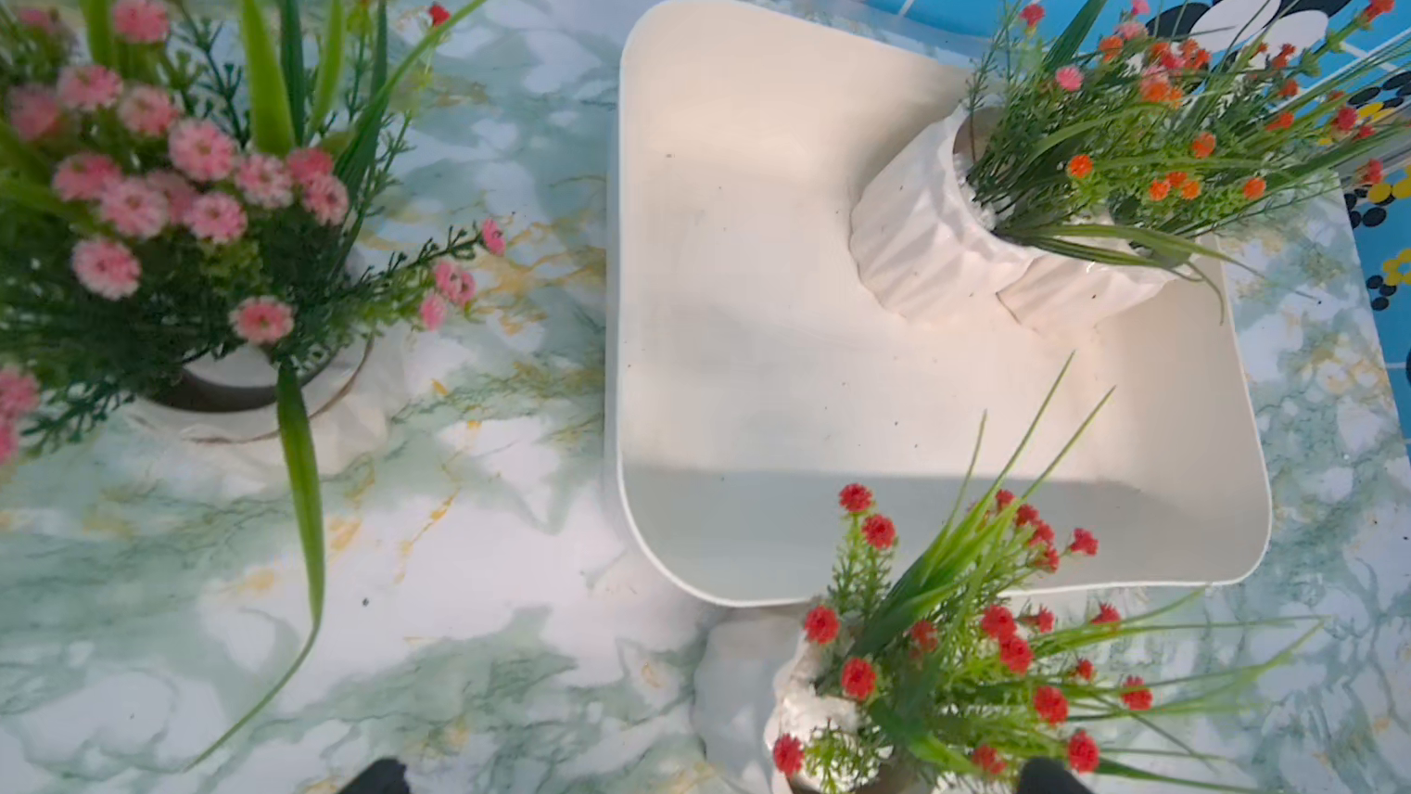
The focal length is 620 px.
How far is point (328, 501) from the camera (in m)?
0.261
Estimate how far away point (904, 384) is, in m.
0.369
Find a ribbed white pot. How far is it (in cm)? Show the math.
Pixel: (927, 250)
Opposite edges: (894, 159), (968, 301)
Span in the image = sqrt((968 - 894)^2 + (301 - 159)^2) = 160 px
Real span ≈ 8.2 cm
Distance = focal length * real span / span in the image = 620 * 8.2 / 160 = 31.8 cm
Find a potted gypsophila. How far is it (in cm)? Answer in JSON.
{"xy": [87, 211], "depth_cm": 12.3}
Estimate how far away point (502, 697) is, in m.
0.268
